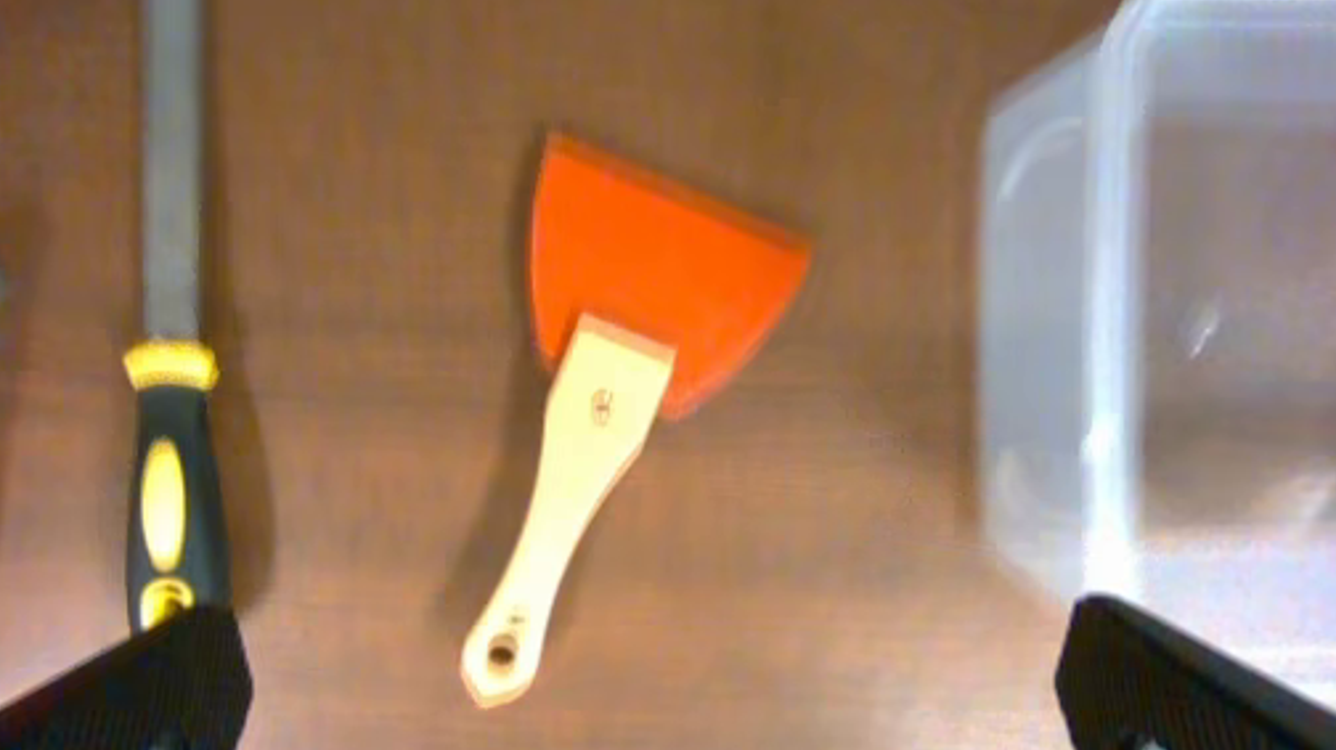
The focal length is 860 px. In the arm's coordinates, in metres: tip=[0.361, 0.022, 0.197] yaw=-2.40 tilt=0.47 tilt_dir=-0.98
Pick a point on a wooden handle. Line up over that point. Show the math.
Wooden handle: at (613, 375)
Spot straight below the gripper: (614, 450)
Gap right in the image: about -0.001 m
Gap up in the image: about 0.024 m
Image right, in the arm's axes = (cos(yaw), sin(yaw)) = (cos(-2.40), sin(-2.40)) = (-0.737, -0.675)
Image up, in the arm's axes = (-sin(yaw), cos(yaw)) = (0.675, -0.737)
Move = gap right * image right + gap up * image up = -0.001 * (-0.737, -0.675) + 0.024 * (0.675, -0.737) = (0.017, -0.017) m
New position = tip + move = (0.361, 0.022) + (0.017, -0.017) = (0.378, 0.005) m
Length of the move = sqrt(0.017^2 + (-0.017)^2) = 0.024 m
Lined up already (within 0.02 m)? 0.024 >= 0.02, so no
